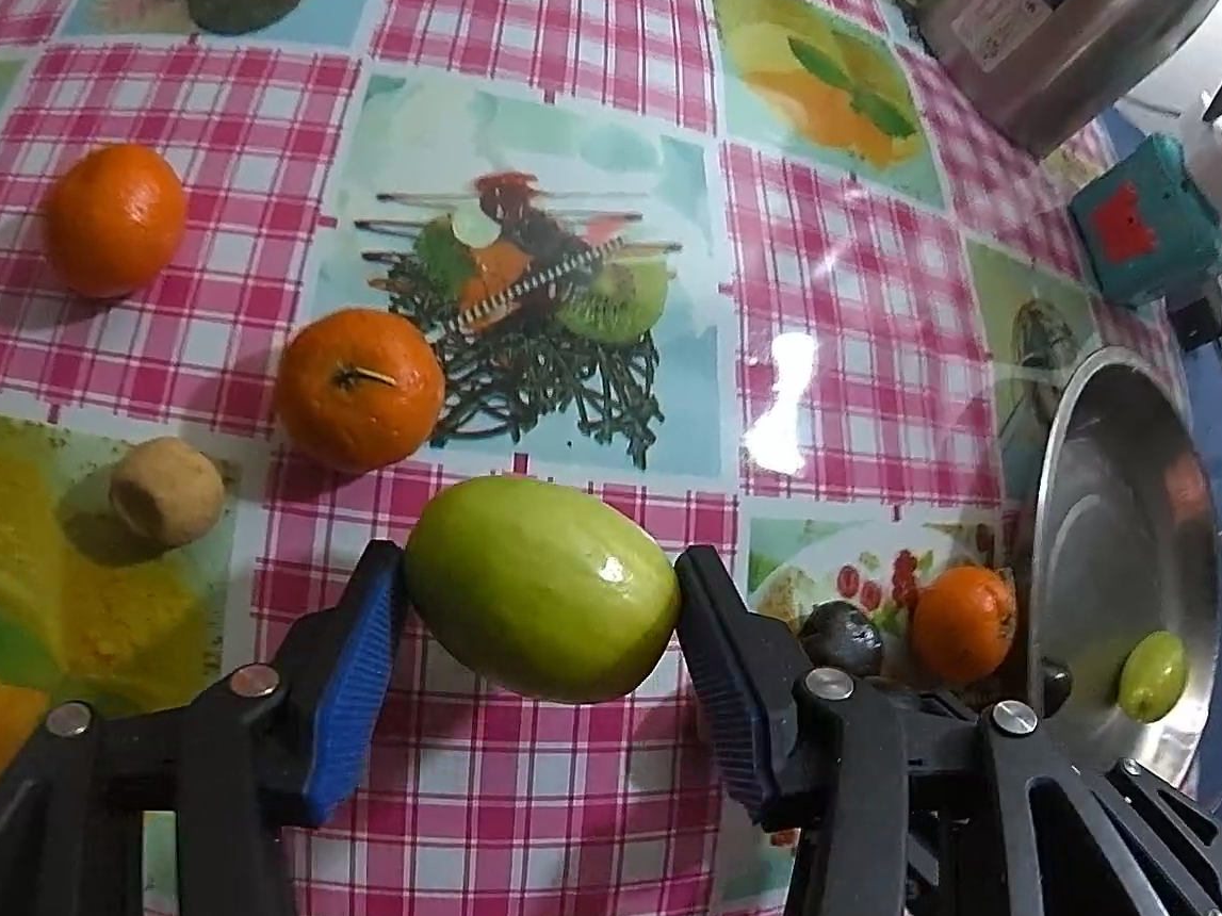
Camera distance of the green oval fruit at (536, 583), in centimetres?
Depth: 10.1 centimetres.
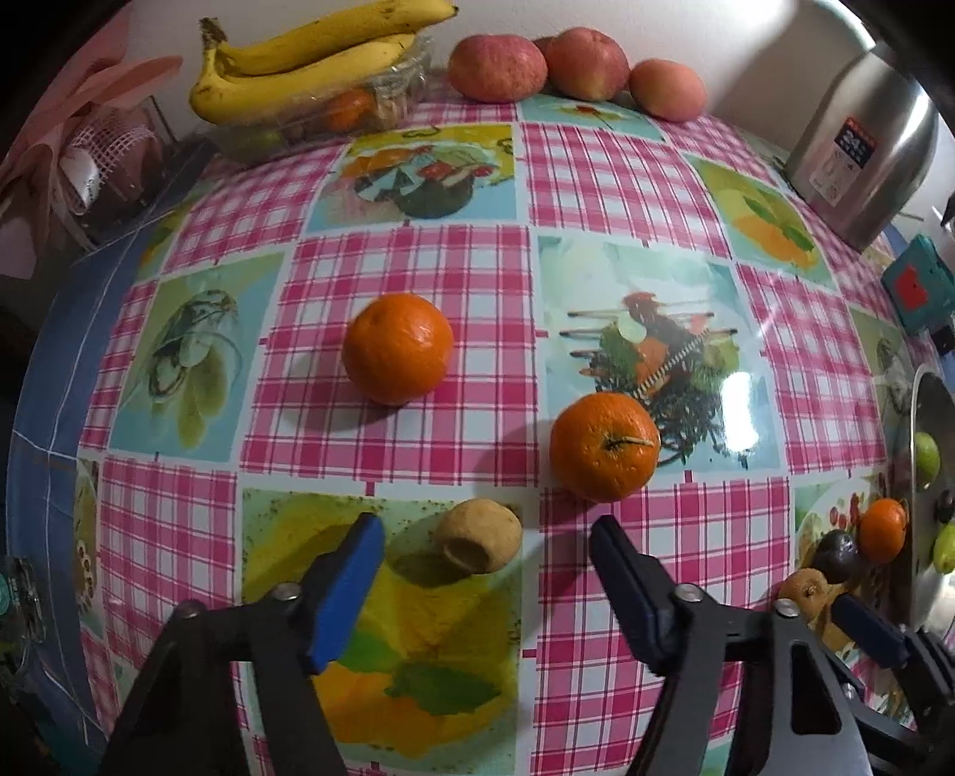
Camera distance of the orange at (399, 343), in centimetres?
Depth: 11.3 centimetres.
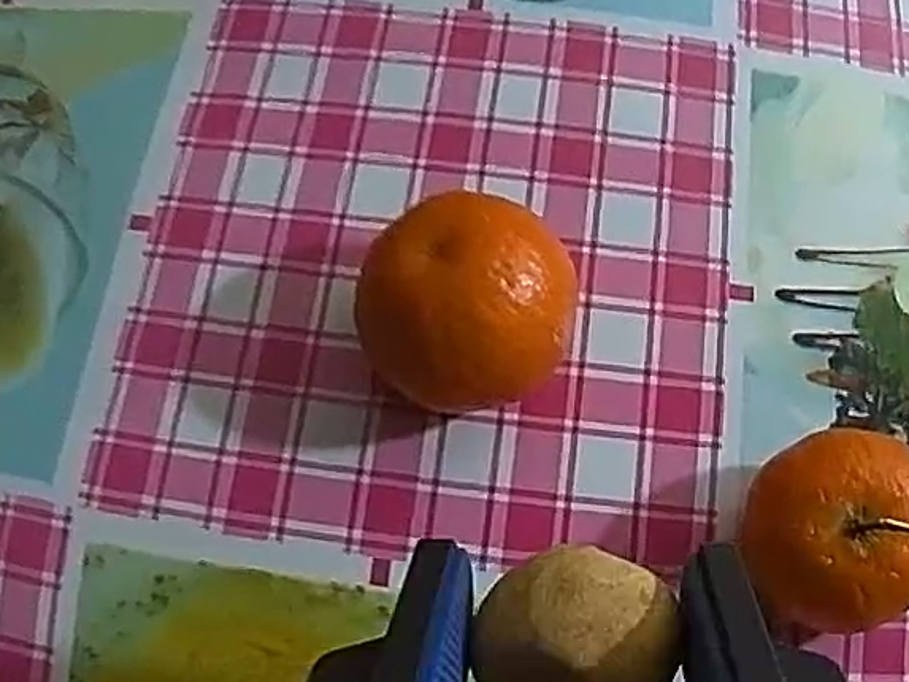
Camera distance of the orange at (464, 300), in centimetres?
Depth: 16.1 centimetres.
